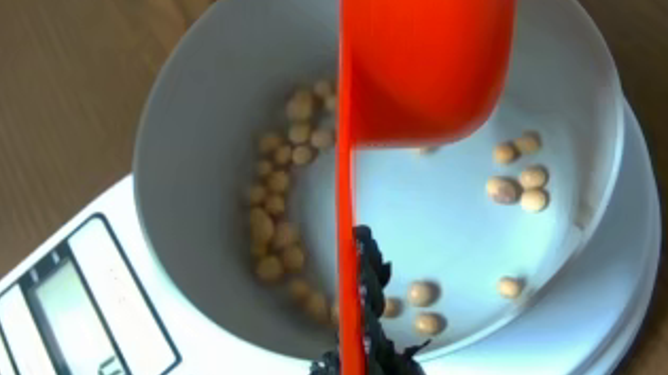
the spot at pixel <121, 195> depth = 250 mm
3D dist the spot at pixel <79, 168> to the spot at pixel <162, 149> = 122 mm
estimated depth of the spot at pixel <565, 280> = 183 mm
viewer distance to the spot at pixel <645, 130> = 236 mm
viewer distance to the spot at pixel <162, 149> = 185 mm
